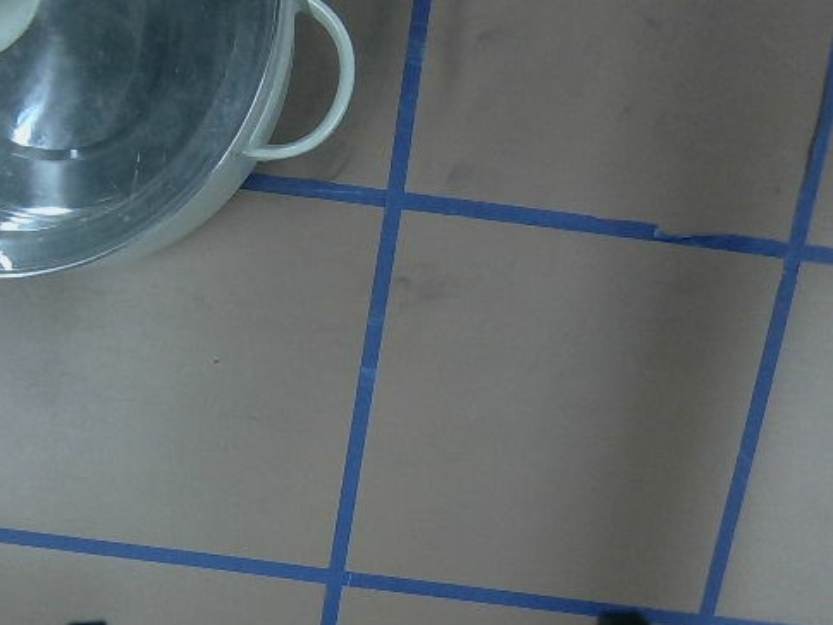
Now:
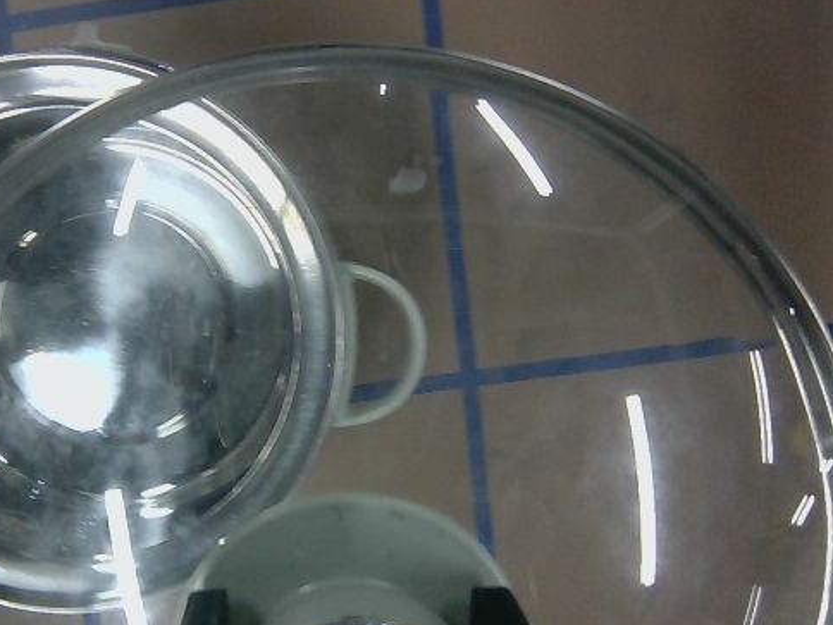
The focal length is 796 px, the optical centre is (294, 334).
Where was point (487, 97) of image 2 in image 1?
moved
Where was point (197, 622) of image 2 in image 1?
on the gripper
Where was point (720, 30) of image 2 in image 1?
out of view
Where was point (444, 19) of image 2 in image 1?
out of view
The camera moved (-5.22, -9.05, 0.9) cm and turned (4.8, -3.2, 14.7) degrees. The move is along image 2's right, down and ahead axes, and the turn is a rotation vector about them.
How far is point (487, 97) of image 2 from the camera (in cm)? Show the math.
In image 1: it moved, so can't triangulate
Estimated depth ~ 19.8 cm
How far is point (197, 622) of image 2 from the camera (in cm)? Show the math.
In image 1: it moves with the camera, so can't triangulate
Estimated depth ~ 14.0 cm
